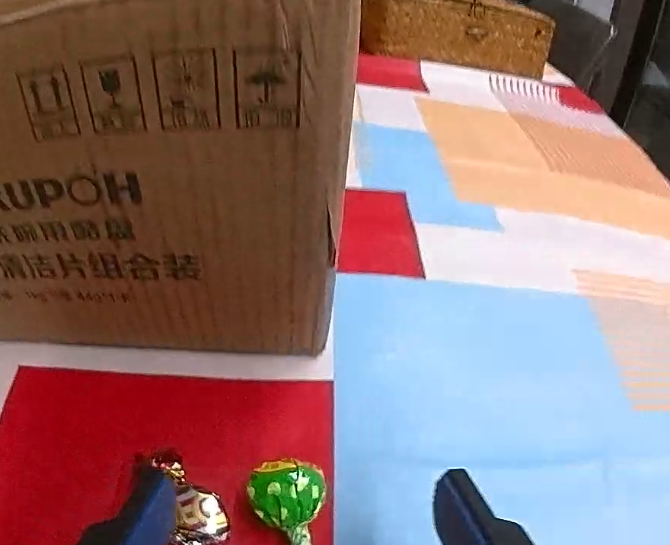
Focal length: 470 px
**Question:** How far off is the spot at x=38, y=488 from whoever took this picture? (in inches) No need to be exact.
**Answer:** about 6 in

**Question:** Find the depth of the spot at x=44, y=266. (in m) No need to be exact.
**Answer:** about 0.16 m

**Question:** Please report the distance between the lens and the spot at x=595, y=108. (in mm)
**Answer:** about 522 mm

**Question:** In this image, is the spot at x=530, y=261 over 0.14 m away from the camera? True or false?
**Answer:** true

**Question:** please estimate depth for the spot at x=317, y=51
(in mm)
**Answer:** about 109 mm

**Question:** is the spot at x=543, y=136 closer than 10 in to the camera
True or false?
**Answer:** false

